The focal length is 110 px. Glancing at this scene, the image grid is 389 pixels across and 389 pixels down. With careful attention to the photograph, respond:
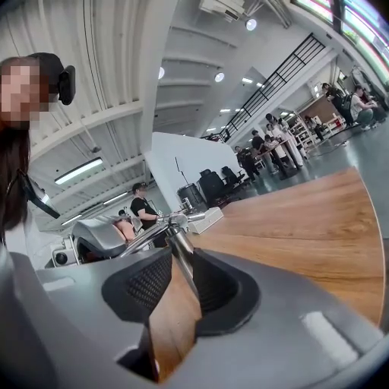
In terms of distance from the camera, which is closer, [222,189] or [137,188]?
[137,188]

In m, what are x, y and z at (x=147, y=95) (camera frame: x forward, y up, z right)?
(1.334, 1.532, -0.712)

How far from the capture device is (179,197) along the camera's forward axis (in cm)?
340.9

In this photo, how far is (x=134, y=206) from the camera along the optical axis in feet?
5.50

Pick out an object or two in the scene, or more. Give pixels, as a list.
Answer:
- railed mezzanine [279, 72]

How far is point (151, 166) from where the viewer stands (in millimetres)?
2877

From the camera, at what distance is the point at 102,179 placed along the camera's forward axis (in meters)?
2.87

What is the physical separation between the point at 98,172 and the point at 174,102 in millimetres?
5453

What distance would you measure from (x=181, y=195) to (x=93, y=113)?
9.305 ft

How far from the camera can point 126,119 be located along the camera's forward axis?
1798 mm

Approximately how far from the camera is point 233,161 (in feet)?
16.32

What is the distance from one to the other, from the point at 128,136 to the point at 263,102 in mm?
6432

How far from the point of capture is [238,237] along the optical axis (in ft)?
1.60

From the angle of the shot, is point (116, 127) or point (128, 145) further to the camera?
point (128, 145)

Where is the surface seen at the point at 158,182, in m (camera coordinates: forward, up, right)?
(2.864, 0.325, -0.934)

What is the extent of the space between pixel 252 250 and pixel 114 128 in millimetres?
2776

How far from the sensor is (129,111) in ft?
4.91

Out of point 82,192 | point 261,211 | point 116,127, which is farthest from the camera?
point 82,192
